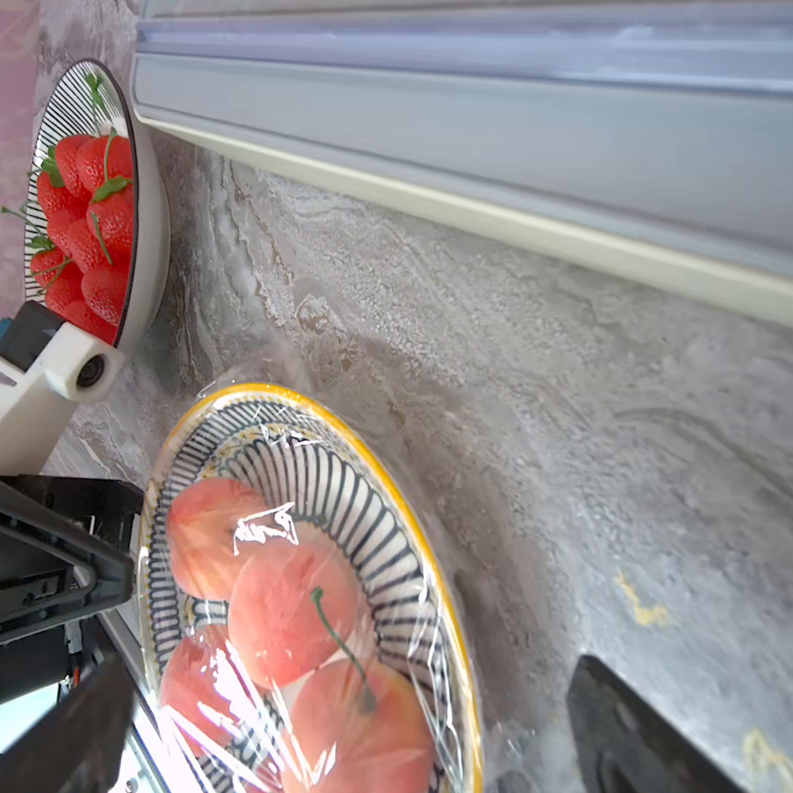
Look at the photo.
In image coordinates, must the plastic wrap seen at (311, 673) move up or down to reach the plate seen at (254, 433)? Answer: Up.
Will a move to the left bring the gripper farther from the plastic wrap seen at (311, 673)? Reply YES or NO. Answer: NO.
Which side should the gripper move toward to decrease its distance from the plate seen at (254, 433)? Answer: Left.
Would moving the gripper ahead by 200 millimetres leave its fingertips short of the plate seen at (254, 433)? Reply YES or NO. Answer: NO.
